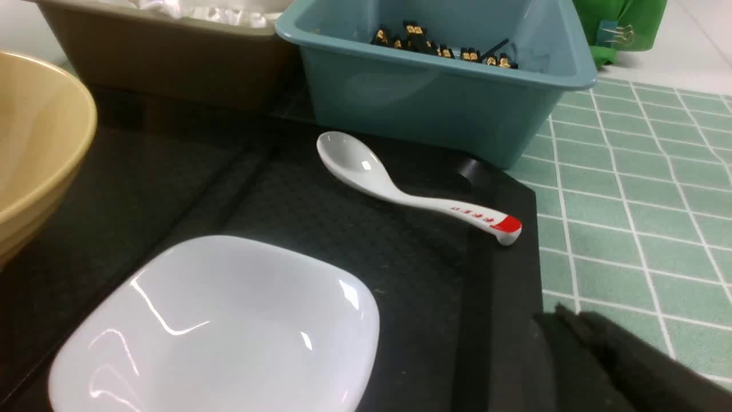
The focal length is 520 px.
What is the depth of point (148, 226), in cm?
33.2
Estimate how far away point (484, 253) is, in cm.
31.3
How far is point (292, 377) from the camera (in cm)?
24.5
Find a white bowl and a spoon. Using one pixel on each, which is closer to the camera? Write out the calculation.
White bowl: at (235, 329), depth: about 26.4 cm
Spoon: at (351, 162), depth: about 38.7 cm
Comparison: 26.4 < 38.7
Closer: white bowl
